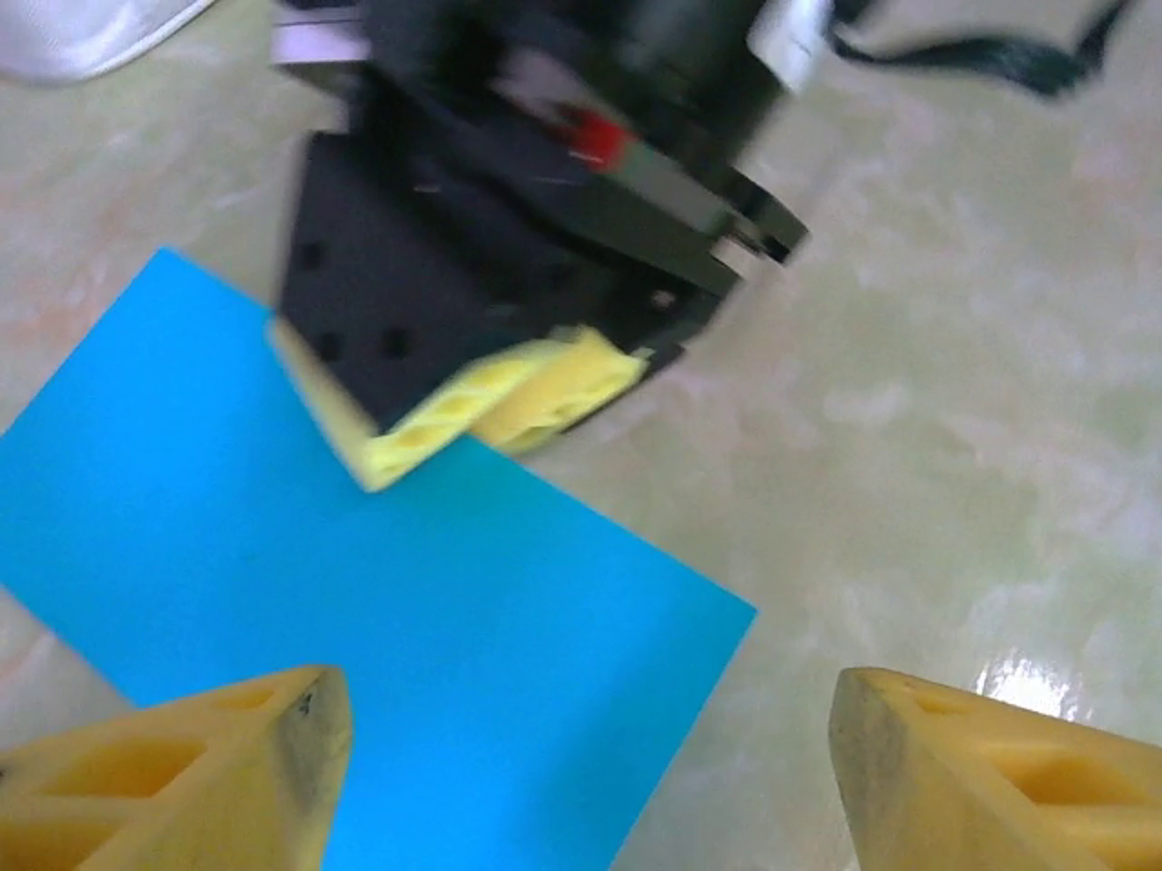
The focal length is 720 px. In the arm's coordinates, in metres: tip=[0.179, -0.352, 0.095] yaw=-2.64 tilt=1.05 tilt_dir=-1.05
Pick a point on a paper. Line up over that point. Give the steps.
Paper: pixel (531, 657)
Spot straight below the gripper: (599, 732)
Error right in the image ≈ -0.016 m
Error up in the image ≈ 0.015 m
Image right, in the arm's axes = (cos(yaw), sin(yaw)) = (cos(-2.64), sin(-2.64)) = (-0.877, -0.481)
Image up, in the arm's axes = (-sin(yaw), cos(yaw)) = (0.481, -0.877)
Move = error right × image right + error up × image up = -0.016 × (-0.877, -0.481) + 0.015 × (0.481, -0.877) = (0.021, -0.005) m
Goal = tip + move = (0.179, -0.352) + (0.021, -0.005) = (0.200, -0.357) m
Distance to move = √(0.021² + (-0.005)²) = 0.022 m
Lined up to begin with (within 0.02 m)? 0.022 ≥ 0.02, so no
